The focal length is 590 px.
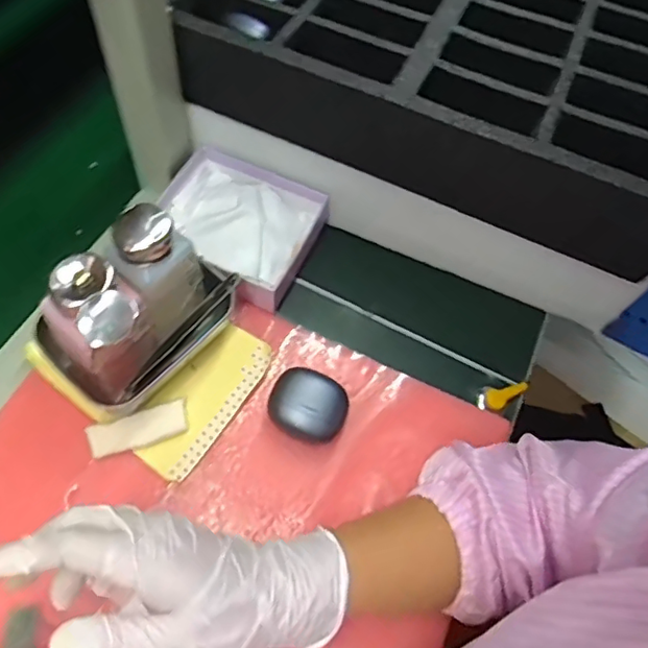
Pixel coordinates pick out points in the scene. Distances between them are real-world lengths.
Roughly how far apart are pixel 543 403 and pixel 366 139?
16.20 inches

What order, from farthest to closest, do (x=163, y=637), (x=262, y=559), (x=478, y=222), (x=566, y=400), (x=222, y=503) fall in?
1. (x=566, y=400)
2. (x=478, y=222)
3. (x=222, y=503)
4. (x=262, y=559)
5. (x=163, y=637)

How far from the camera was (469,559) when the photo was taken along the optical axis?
0.366 metres

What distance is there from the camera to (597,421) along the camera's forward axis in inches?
27.57

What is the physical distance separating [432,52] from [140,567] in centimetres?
39.8

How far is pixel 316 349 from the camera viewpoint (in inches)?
19.15

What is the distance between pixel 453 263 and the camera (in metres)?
0.525

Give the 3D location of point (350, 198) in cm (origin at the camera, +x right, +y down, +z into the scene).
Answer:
(2.2, -11.1, 51.3)

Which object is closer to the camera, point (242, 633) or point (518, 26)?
point (242, 633)

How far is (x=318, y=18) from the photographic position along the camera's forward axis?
44.6cm

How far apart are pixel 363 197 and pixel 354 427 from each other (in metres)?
0.192

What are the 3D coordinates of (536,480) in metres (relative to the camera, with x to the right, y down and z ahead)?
(0.126, 0.091, 0.374)

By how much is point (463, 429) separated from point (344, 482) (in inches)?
4.04

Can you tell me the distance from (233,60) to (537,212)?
25.8cm

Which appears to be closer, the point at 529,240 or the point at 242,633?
the point at 242,633

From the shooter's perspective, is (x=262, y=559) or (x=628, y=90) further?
(x=628, y=90)

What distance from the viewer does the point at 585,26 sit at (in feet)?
1.556

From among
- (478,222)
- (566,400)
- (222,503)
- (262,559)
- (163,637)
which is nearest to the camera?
(163,637)

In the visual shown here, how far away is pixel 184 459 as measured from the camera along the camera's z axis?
0.434 meters

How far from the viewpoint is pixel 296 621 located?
32.0 centimetres

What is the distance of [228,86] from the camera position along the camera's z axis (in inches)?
18.25

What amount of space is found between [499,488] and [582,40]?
1.161ft

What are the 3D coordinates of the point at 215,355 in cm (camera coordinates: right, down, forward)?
(-8.8, 2.4, 47.6)
